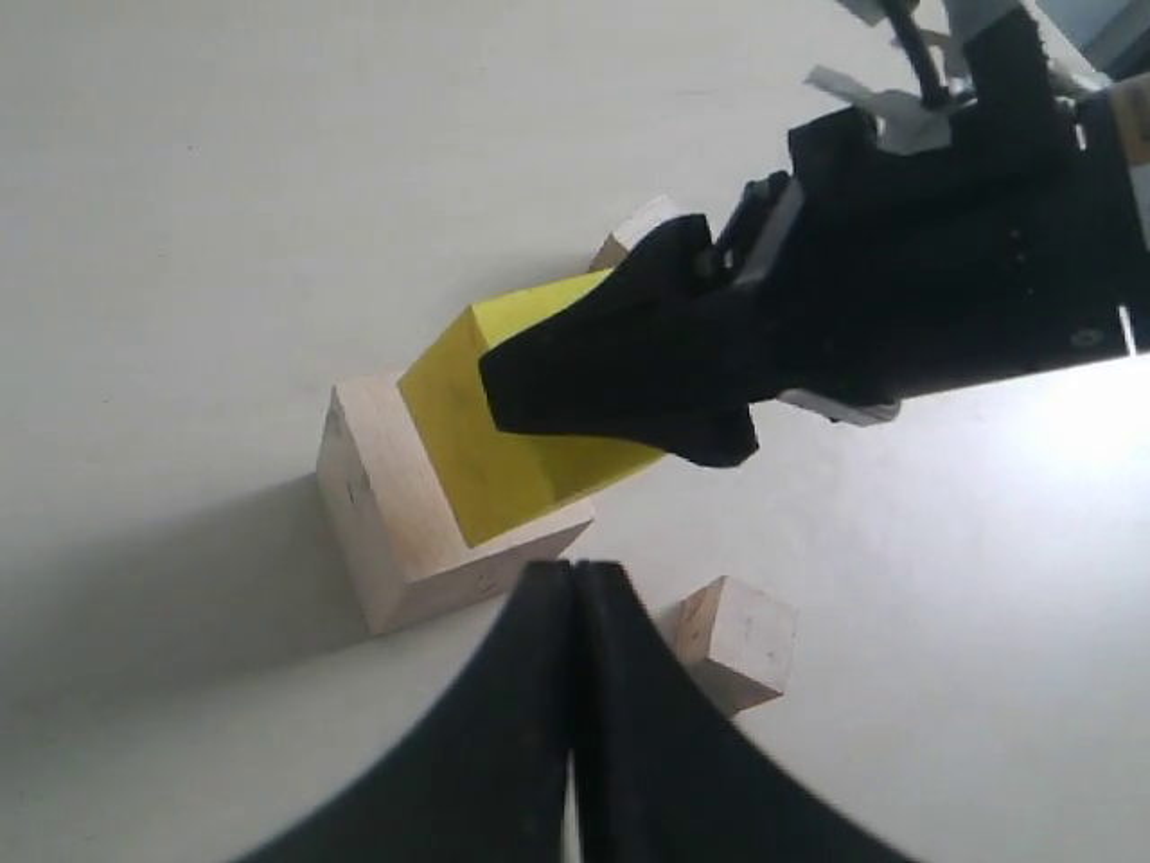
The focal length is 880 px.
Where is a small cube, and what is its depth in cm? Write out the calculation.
Pixel: (737, 633)
Opposite edges: (678, 632), (789, 662)
Size in the image = √((789 − 678)² + (662 − 632)²) = 115 px
True size ≈ 5.0 cm
Depth = focal length × true size ÷ size in the image = 880 × 5.0 ÷ 115 = 38.3 cm
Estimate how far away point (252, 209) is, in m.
0.454
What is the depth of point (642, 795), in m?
0.066
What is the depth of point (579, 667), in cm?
9.7
